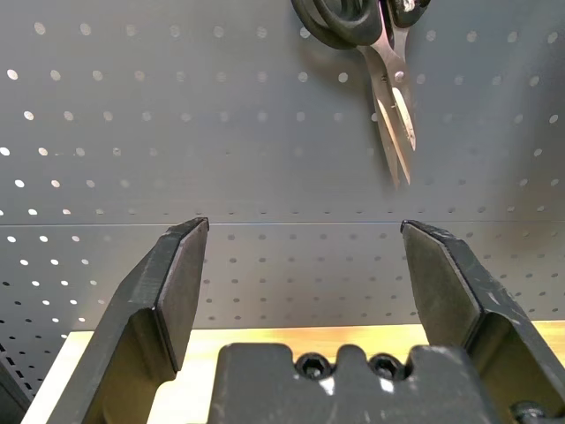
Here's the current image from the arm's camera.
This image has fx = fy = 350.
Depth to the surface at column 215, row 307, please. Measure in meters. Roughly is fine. 0.30 m
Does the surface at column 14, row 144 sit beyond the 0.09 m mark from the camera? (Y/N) Y
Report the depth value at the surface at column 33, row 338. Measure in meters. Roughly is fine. 0.31 m
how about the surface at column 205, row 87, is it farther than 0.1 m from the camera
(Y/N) Y
